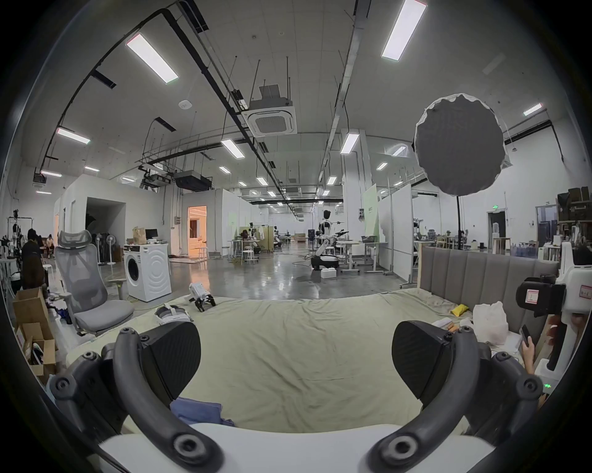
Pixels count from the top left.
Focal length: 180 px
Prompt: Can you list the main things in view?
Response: Bed, headboard, office chair, washing machine, cardboard box, ceiling lights, round dark panel, black gripper parts

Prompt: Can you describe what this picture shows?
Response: A wide fisheye view looks across a bed with a rumpled sheet into a large, brightly lit indoor workspace, with an office chair and a washing machine on the left and dark mechanical parts in the foreground.

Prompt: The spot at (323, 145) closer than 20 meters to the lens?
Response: Yes

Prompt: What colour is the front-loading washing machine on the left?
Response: The washing machine is white.

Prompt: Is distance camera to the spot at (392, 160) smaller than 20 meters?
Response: Yes

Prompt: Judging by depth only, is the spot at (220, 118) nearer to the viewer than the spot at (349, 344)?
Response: No

